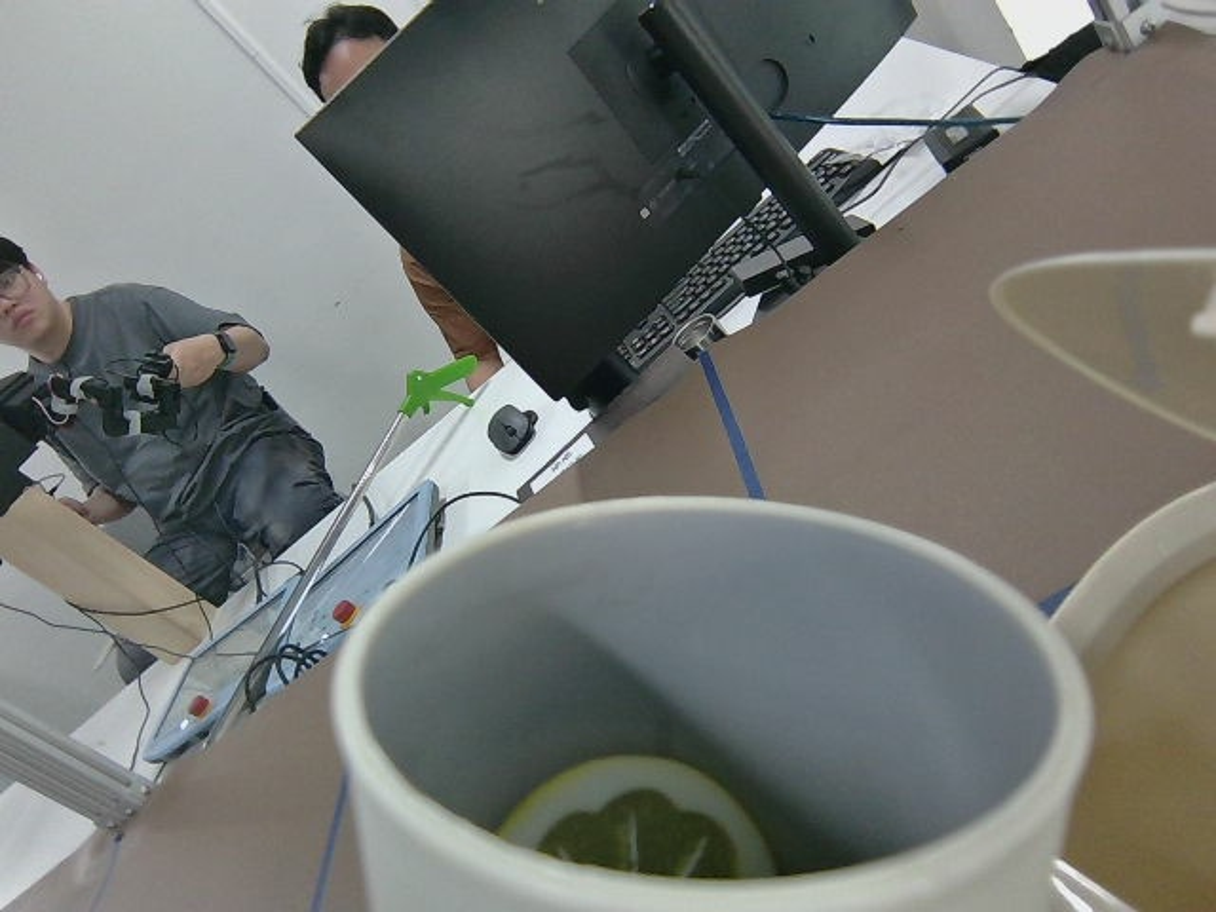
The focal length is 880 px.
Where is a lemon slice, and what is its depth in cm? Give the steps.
Pixel: (643, 816)
Edge pixels: (523, 800), (755, 827)
Apparent span = √((755 − 523)² + (827 − 800)²) = 234 px
Real span ≈ 3.9 cm
Distance from the camera = focal length × real span ÷ apparent span = 880 × 3.9 ÷ 234 = 14.7 cm
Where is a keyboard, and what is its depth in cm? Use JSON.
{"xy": [707, 289], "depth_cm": 106.4}
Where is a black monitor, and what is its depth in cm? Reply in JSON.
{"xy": [525, 141], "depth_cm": 73.8}
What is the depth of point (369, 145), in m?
0.70
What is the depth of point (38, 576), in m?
1.54
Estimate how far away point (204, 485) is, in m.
1.90
